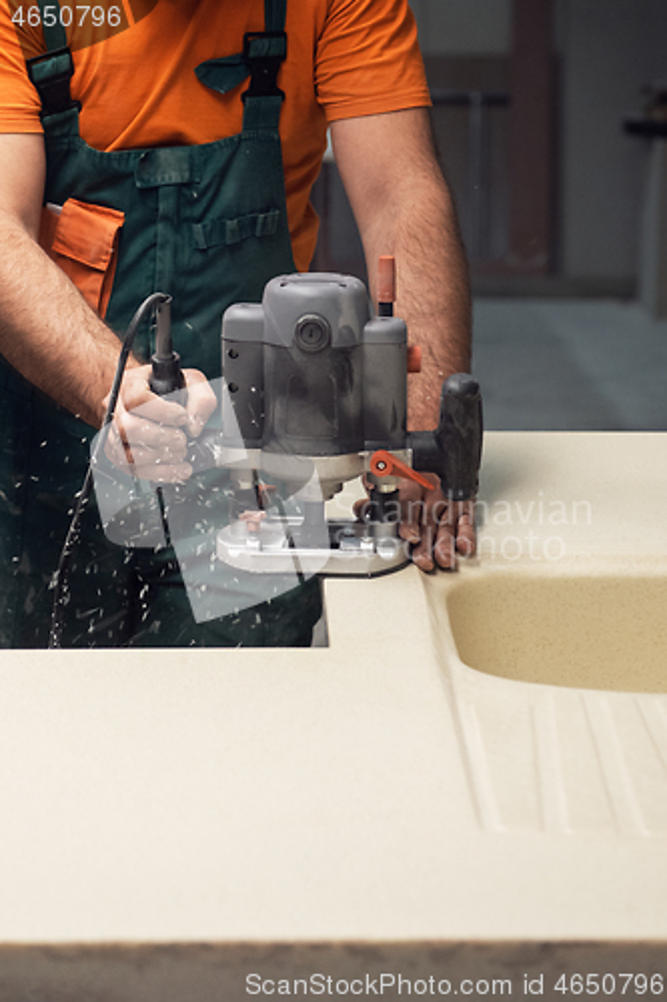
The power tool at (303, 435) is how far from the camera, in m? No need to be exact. 1.3 metres
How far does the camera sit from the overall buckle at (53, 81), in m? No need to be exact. 1.6 metres
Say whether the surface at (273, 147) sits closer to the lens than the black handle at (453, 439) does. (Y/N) N
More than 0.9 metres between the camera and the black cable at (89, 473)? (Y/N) Y
